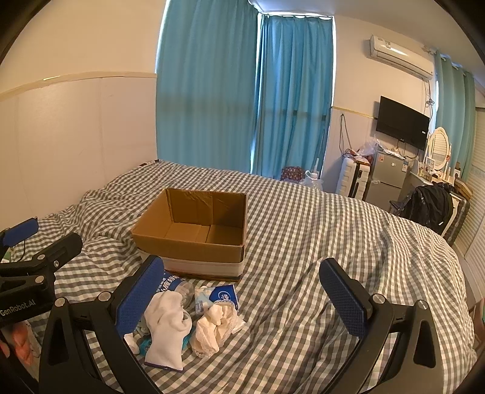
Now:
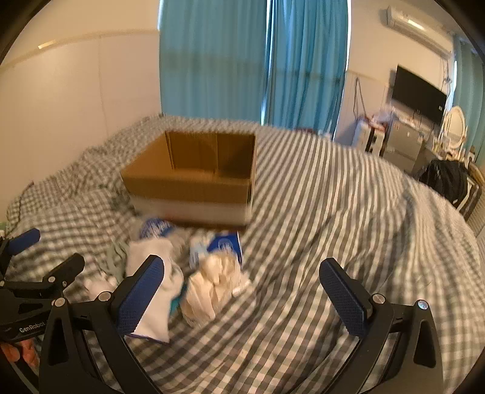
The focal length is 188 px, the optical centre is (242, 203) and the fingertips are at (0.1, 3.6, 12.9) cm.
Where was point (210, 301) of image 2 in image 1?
[214, 338]
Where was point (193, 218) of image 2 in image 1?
[194, 272]
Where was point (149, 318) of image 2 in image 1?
[166, 352]
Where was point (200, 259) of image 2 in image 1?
[204, 306]
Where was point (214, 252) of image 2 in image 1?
[216, 301]
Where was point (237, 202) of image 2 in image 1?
[232, 261]
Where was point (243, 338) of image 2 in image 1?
[241, 365]
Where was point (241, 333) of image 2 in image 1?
[239, 361]
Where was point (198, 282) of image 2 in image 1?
[204, 324]
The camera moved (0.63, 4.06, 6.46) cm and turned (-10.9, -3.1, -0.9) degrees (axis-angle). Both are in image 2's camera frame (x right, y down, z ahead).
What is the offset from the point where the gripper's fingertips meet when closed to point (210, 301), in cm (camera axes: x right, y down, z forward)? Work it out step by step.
Match in image 1: (214, 338)
Lens distortion: too large to triangulate
Estimated depth ≈ 19.2 cm
Right of the camera ≈ -3.7 cm
Down from the camera ≈ 11.3 cm
From the fingertips = (right, down, depth) - fingertips = (-3.7, 11.3, 19.2) - (0.1, 3.6, 12.9) = (-3.8, 7.7, 6.3) cm
Is that point where the fingertips would close? no
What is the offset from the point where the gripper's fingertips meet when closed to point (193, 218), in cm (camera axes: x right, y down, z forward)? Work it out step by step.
Match in image 1: (194, 272)
Lens distortion: too large to triangulate
Estimated depth ≈ 30.6 cm
Right of the camera ≈ -8.2 cm
Down from the camera ≈ 2.6 cm
From the fingertips = (right, down, depth) - fingertips = (-8.2, 2.6, 30.6) - (0.1, 3.6, 12.9) = (-8.3, -1.0, 17.7) cm
Is that point where the fingertips would close? no
